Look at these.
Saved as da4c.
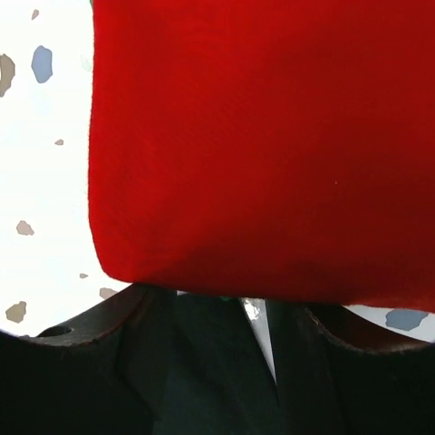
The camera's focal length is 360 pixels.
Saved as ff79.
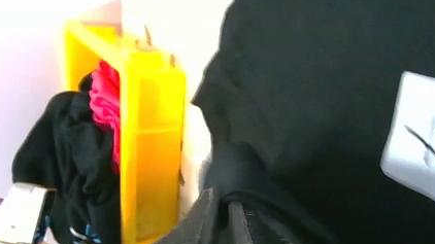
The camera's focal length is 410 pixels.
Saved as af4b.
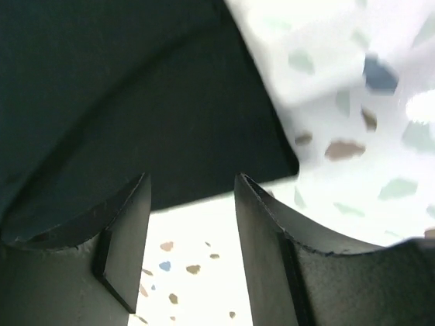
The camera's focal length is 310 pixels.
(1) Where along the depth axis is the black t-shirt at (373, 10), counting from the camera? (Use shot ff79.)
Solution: Around 189 millimetres
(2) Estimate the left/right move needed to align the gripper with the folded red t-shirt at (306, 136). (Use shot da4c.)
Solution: Right by 25 millimetres
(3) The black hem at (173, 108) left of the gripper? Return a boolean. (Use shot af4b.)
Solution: True
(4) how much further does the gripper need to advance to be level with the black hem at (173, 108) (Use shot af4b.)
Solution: Around 75 millimetres
